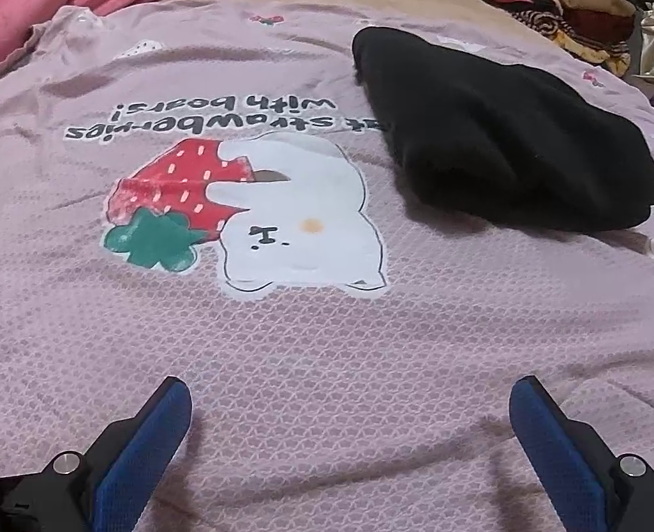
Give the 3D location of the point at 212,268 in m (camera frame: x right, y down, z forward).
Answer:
(-0.052, 0.001, 0.173)

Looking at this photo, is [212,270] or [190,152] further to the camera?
[190,152]

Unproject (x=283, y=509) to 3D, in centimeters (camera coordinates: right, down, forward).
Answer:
(-1.5, 7.6, 10.6)

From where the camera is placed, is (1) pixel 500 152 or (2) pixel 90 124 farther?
(2) pixel 90 124

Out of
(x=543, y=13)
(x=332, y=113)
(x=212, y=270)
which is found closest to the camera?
(x=212, y=270)

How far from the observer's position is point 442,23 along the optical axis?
1.882 feet

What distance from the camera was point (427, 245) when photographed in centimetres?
19.6

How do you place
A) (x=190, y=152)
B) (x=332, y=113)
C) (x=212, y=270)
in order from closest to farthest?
(x=212, y=270), (x=190, y=152), (x=332, y=113)

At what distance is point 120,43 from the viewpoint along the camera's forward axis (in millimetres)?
362

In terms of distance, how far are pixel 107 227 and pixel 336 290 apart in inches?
5.08

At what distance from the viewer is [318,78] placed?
336mm

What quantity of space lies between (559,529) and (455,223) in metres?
0.166

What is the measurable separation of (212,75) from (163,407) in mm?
315

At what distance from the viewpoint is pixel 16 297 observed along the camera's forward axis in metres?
0.145

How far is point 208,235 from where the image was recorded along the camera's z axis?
0.620ft

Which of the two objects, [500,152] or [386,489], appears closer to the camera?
[386,489]

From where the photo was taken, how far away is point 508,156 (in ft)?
0.626

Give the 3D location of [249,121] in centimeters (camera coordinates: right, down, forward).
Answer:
(-5.7, -10.5, 26.9)

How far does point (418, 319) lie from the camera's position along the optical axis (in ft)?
0.516

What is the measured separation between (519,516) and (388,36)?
0.342 metres

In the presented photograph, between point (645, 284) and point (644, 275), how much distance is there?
0.010m

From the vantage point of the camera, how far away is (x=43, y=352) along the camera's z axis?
12.7 centimetres

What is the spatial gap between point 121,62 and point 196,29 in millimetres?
160
